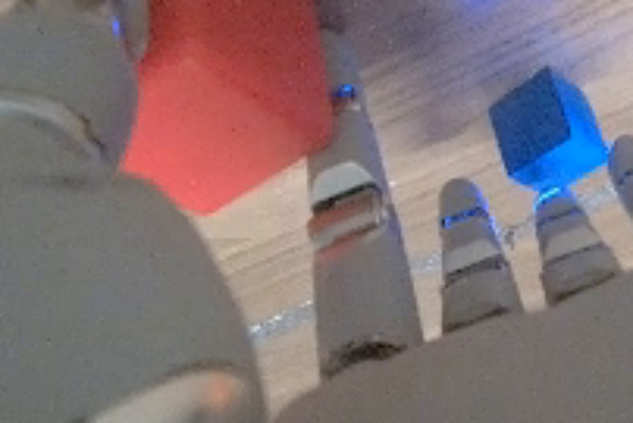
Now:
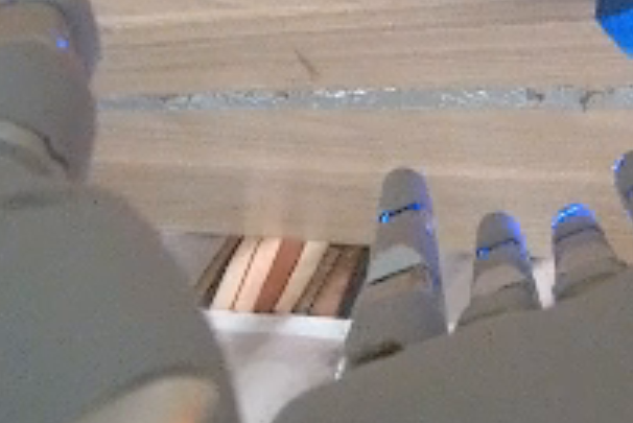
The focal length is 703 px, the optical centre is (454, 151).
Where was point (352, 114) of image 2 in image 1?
[272, 341]
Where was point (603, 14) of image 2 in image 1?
[512, 169]
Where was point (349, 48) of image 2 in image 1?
[252, 284]
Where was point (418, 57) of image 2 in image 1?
hidden
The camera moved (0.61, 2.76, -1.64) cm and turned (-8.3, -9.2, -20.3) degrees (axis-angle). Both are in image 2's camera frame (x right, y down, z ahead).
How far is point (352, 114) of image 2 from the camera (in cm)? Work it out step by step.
Same point in image 1: (272, 341)
Lens distortion: small, but non-square pixels can throw off triangulation
Depth ~ 38.0 cm
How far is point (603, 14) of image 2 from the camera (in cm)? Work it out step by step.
Same point in image 1: (512, 169)
Lens distortion: small, but non-square pixels can throw off triangulation
Depth ~ 22.4 cm
